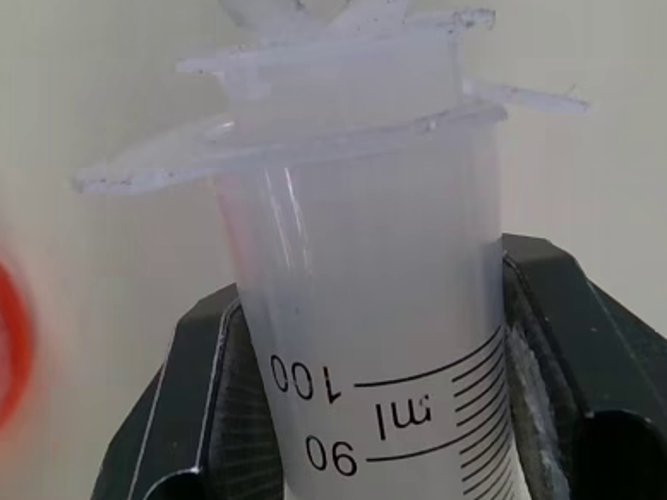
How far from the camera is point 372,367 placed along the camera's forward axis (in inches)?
2.90

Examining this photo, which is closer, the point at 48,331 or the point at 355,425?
the point at 355,425

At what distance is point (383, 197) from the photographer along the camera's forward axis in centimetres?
6.9

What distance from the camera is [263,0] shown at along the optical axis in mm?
69

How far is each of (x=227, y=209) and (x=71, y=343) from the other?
11.5 cm

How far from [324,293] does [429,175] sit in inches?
0.65

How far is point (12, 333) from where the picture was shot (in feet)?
0.566

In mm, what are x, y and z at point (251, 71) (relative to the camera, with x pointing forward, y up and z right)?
(69, 19, -8)

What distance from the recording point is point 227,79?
7.1 cm

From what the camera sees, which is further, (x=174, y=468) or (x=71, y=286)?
(x=71, y=286)

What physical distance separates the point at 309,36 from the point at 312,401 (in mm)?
40

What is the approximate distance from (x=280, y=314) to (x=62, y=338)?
117 millimetres

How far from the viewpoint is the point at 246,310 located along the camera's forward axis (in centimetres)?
7.9

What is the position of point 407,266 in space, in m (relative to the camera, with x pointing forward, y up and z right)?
(0.071, -0.002, 0.008)

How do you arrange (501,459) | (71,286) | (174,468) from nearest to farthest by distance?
(174,468) → (501,459) → (71,286)

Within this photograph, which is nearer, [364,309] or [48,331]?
[364,309]

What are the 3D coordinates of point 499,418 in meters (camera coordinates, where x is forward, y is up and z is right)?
(0.083, -0.021, 0.020)

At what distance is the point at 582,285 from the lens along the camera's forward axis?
74mm

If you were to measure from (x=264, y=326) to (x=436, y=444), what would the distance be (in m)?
0.024

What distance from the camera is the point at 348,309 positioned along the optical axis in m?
0.072

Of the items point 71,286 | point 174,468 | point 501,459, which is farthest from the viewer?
point 71,286

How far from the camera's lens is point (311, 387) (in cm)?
7.6
